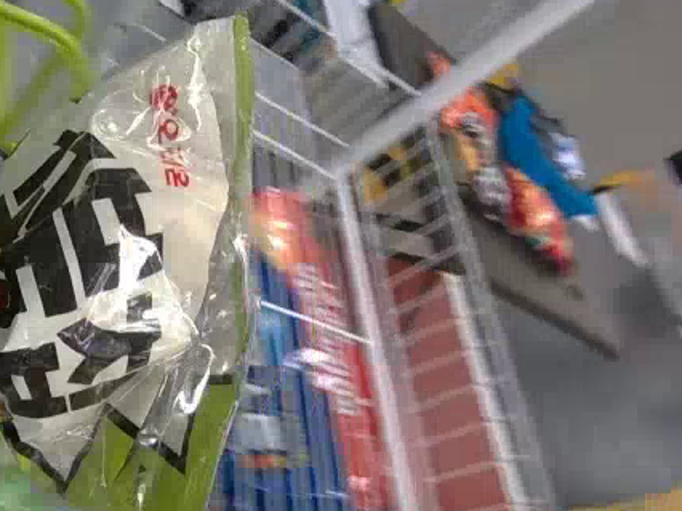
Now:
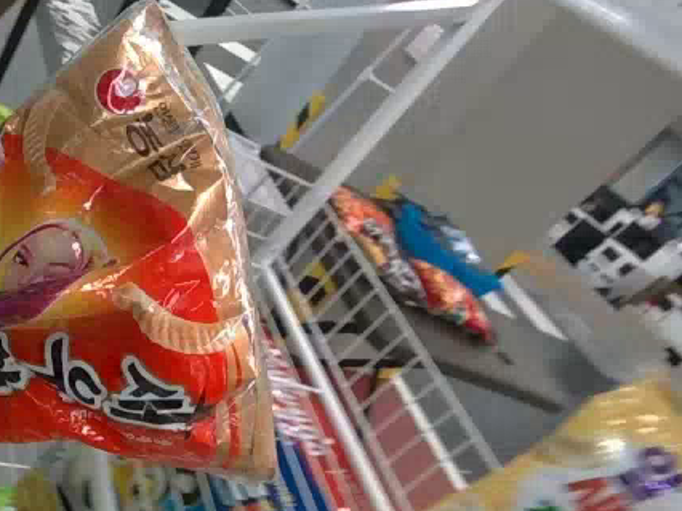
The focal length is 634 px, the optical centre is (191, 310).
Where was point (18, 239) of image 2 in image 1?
moved
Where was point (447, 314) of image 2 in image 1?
[527, 237]
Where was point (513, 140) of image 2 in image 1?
[671, 39]
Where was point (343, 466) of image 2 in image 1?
[371, 431]
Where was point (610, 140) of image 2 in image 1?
out of view
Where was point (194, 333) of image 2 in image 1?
moved
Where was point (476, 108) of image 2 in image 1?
out of view
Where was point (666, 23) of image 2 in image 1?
out of view
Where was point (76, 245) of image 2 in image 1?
moved
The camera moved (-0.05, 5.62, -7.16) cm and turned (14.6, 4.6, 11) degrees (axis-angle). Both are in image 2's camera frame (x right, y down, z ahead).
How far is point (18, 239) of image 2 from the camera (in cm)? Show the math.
Match in image 1: it moved, so can't triangulate
Depth by eye ≈ 18.2 cm
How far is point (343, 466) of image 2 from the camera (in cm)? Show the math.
Match in image 1: (371, 431)
Lens distortion: small
With the camera's turn undone = (371, 431) rotated by (-14.6, -4.6, -11) degrees = (366, 570)
Parallax in y = 570 - 466 = 104 px
Pixels from centre = 570 - 310 = 260 px
Depth = (focal length * move down - pixels from centre * move ahead) / parallax = (634 * 5.62 - 260 * (-7.16)) / 104 = (3563.08 - (-1861.6)) / 104 = 5424.68 / 104 = 52.2 cm
